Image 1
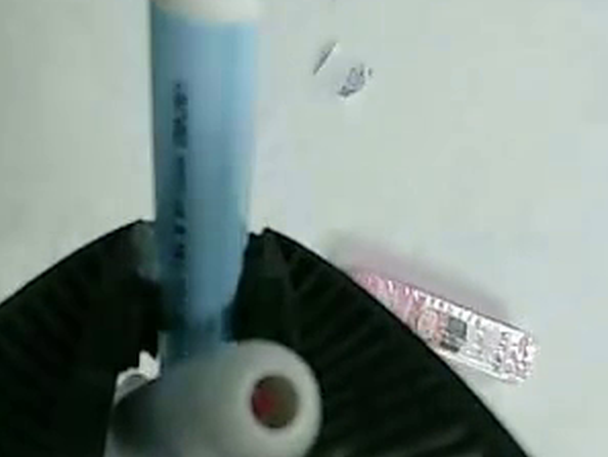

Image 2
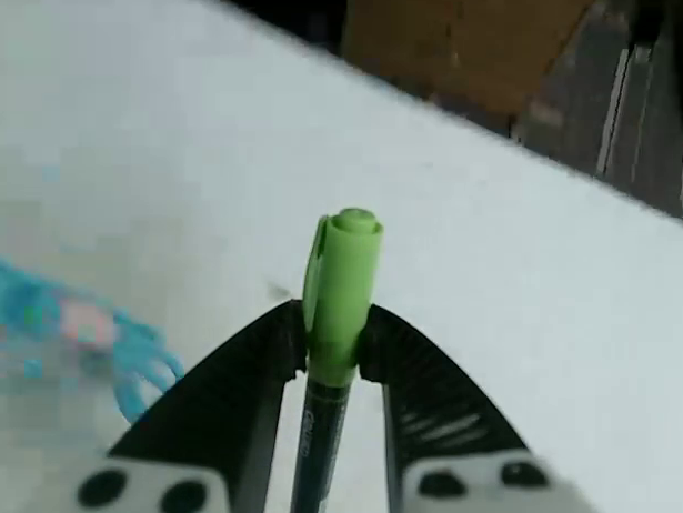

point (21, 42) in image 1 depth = 25.9 cm
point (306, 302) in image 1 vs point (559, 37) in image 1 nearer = point (306, 302) in image 1
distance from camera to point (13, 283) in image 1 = 25.8 cm
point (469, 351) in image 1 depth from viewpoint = 28.6 cm
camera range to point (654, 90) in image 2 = 129.1 cm
